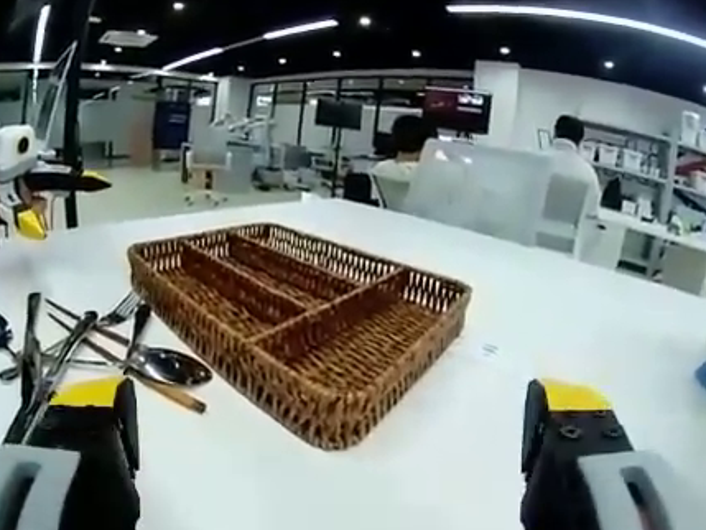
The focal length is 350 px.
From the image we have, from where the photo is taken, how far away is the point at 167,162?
187.58 inches

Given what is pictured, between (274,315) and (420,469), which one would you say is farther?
(274,315)

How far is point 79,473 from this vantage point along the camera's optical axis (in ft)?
0.160

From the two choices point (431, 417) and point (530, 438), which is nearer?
point (530, 438)

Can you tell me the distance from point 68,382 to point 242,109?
18.925 ft

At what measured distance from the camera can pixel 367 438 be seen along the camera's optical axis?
0.240 meters

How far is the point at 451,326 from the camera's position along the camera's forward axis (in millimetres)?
338

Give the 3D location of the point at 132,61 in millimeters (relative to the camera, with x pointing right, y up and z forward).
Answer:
(-3546, 3229, 4100)

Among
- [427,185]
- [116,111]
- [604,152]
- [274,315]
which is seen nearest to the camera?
[274,315]

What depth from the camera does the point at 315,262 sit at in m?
0.513

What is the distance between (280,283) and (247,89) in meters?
5.647

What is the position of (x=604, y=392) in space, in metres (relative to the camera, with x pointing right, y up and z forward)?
(0.282, -0.150, 0.297)

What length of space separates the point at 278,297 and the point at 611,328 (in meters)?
0.498

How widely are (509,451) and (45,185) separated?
1.976ft

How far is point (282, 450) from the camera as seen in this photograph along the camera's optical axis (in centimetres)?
22.0

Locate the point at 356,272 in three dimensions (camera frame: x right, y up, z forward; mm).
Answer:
(5, -10, 475)

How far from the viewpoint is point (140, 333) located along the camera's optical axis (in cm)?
30.2

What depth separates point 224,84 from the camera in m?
4.838

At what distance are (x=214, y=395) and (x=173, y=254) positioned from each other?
250 millimetres

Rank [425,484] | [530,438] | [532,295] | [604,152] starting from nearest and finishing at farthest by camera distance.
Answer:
[530,438] → [425,484] → [532,295] → [604,152]

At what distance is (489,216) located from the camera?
0.972m

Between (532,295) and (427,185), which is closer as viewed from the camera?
(532,295)

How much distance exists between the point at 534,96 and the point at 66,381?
5436 mm
